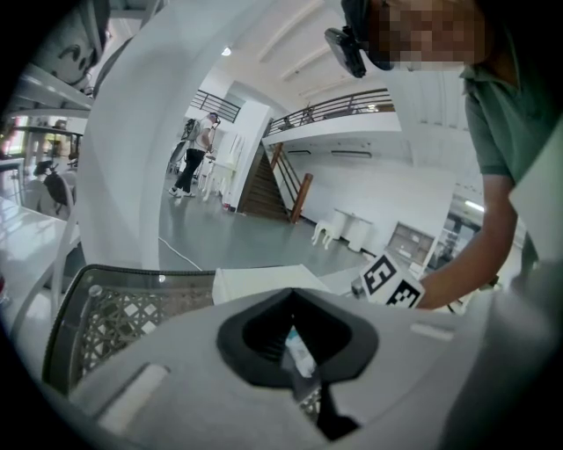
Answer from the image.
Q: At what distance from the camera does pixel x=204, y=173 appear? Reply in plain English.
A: The distance from the camera to pixel x=204, y=173 is 10.6 feet.
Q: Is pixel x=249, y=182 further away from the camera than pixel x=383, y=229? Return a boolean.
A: false
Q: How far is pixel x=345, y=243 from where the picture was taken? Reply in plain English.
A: Pixel x=345, y=243 has a depth from the camera of 11.3 feet.
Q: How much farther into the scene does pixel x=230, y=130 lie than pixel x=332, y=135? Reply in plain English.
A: The offset in depth of pixel x=230, y=130 relative to pixel x=332, y=135 is 4.8 feet.
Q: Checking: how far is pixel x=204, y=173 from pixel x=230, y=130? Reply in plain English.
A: The distance of pixel x=204, y=173 from pixel x=230, y=130 is about 8.4 feet.
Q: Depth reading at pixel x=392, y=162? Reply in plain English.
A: Pixel x=392, y=162 lies at roughly 9.4 feet from the camera.
